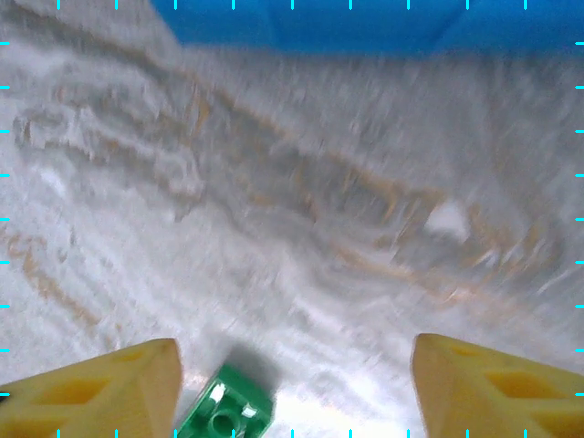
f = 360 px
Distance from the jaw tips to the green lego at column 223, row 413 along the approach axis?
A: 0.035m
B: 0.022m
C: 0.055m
A

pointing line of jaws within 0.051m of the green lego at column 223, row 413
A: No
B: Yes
A

